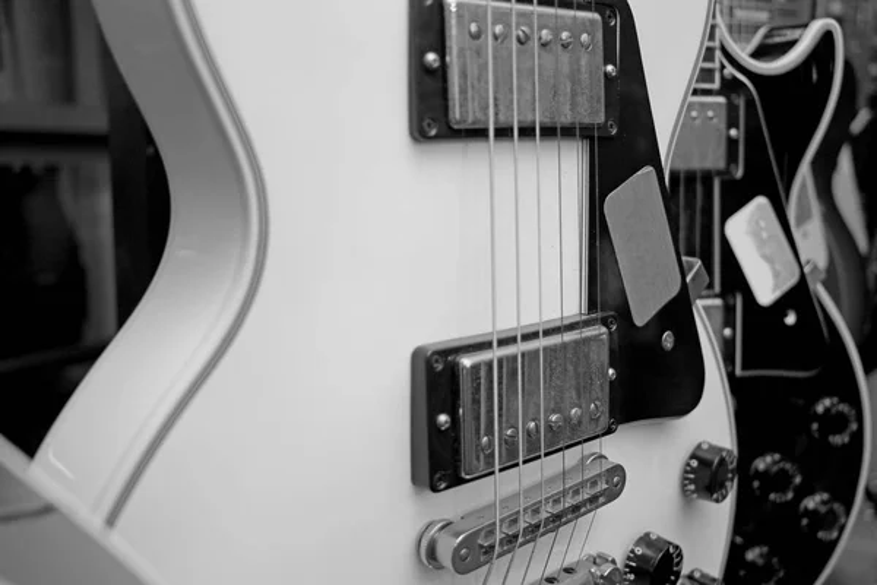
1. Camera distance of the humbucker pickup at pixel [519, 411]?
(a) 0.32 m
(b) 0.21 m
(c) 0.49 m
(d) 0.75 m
(c)
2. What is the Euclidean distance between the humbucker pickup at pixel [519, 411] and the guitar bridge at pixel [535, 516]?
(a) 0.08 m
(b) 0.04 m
(b)
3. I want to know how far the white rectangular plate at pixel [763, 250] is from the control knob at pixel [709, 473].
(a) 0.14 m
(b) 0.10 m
(a)
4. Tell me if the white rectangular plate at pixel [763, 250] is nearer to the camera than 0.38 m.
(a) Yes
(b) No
(b)
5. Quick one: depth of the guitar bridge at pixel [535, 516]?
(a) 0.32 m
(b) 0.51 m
(b)
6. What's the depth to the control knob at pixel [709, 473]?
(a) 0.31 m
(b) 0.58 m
(b)
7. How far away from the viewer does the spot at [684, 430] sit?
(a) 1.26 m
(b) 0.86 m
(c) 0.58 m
(c)
